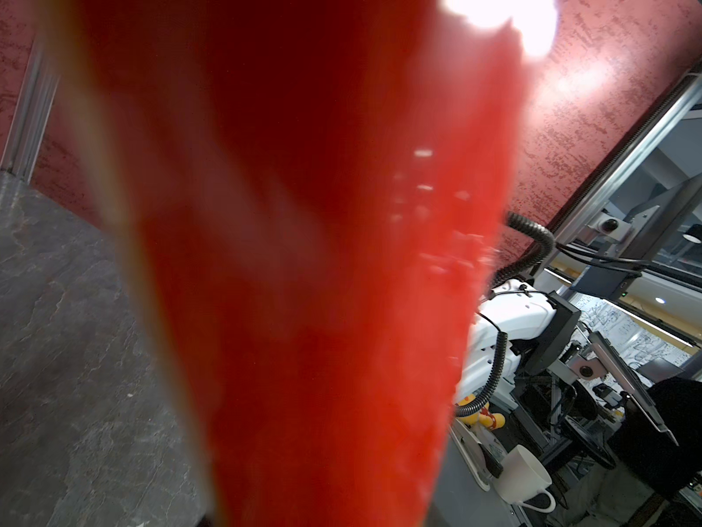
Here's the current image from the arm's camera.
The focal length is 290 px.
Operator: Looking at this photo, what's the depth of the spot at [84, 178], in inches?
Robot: About 22.4 inches
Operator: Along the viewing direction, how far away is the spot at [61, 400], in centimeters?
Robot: About 30.0 centimeters
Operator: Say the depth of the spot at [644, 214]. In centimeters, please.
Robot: About 63.3 centimeters
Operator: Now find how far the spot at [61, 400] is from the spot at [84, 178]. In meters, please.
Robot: About 0.476 meters
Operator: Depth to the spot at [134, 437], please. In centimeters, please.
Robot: About 32.2 centimeters
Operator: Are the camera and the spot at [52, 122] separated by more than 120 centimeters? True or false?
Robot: False
